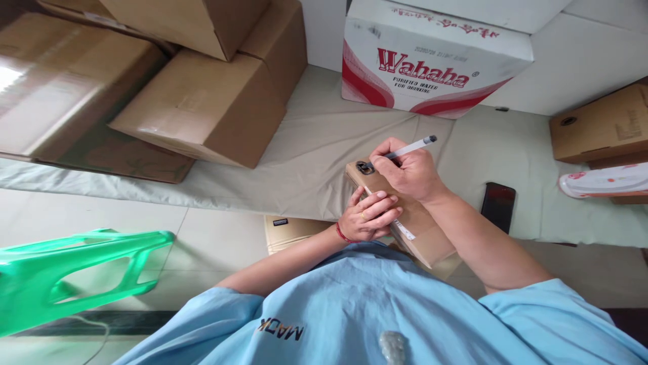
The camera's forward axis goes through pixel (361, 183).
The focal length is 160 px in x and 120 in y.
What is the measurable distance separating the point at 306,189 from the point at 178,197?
0.244 meters

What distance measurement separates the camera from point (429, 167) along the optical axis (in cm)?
19.7

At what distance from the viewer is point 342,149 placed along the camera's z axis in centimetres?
38.4

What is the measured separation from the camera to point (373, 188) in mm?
253

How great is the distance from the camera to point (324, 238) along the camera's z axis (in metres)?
0.305

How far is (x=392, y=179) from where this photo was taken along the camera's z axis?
0.197 m

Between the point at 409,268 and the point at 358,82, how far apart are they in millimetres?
535

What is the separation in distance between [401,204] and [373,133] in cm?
26.0

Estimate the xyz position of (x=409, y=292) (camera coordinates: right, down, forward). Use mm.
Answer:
(72, 218, 241)

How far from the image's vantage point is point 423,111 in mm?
438

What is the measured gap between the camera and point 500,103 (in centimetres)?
49.2

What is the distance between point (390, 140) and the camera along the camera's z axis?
7.96 inches

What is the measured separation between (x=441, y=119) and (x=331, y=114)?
0.306 meters

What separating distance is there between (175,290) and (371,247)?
102.8 centimetres

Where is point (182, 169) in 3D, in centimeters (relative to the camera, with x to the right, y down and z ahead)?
(-34.8, -3.4, 31.2)

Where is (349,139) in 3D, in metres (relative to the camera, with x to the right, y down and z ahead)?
(-0.029, -0.139, 0.393)

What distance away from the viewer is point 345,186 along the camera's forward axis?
0.364 metres

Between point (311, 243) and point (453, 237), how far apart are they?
240 mm
